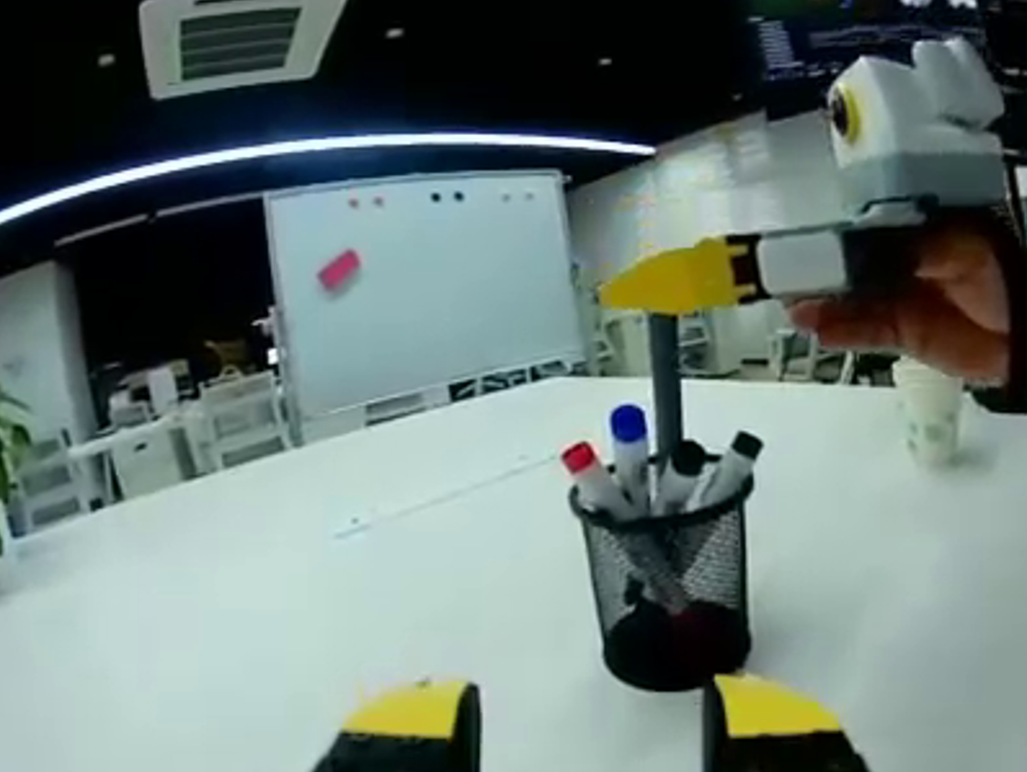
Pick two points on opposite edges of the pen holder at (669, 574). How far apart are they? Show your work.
Real size: about 7.3 cm
Edge pixels: (593, 595), (745, 583)
Size in pixels = sqrt((745 - 593)^2 + (595 - 583)^2) = 152 px
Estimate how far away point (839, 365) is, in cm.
223.0
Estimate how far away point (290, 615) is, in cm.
35.7
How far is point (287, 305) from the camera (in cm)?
116.8
